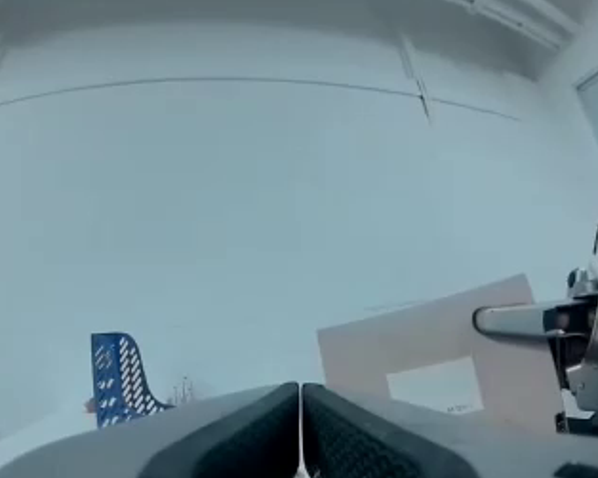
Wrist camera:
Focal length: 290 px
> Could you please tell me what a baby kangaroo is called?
A joey
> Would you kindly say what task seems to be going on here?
A gripper on the right seems to be handling a flat, pinkish-beige item with a pale rectangle on it.
> Where along the depth axis is the file holder at x=120, y=379, counting from the camera?
622 millimetres
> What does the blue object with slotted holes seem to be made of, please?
Plastic
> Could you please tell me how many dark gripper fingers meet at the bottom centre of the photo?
Two fingers
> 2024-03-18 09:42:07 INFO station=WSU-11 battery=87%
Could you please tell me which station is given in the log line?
The station given in the log line is WSU-11.
> In this image, is the spot at x=431, y=353 over 340 millimetres away from the camera?
nope
